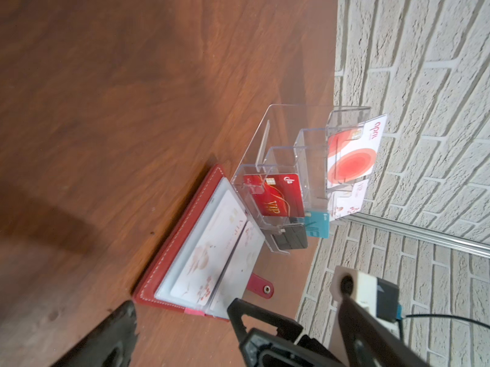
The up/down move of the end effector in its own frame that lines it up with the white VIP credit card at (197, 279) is 46 mm down.
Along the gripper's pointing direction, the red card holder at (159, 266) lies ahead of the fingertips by 39 mm.
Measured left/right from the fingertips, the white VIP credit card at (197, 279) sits 31 mm to the left.
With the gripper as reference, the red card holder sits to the left.
